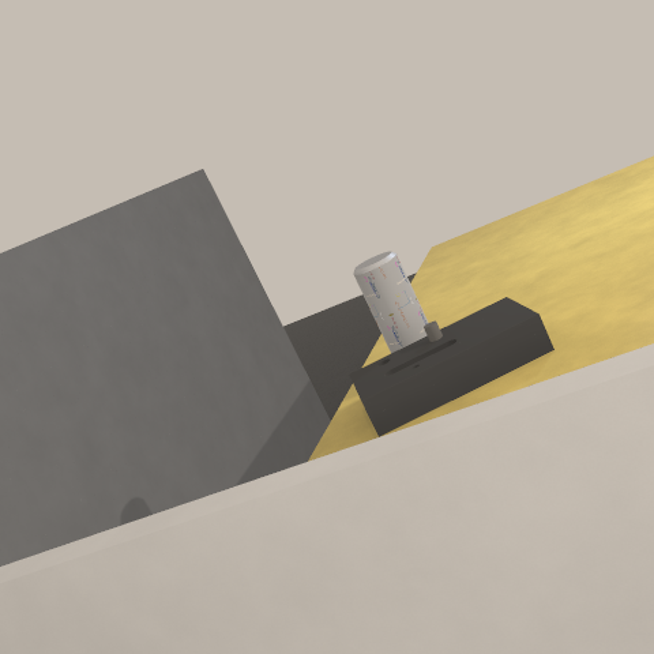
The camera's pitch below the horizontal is 11 degrees.
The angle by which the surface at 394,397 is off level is 90 degrees.
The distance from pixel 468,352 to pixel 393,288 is 14.5 centimeters.
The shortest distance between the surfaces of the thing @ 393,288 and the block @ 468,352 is 1.6 centimeters.
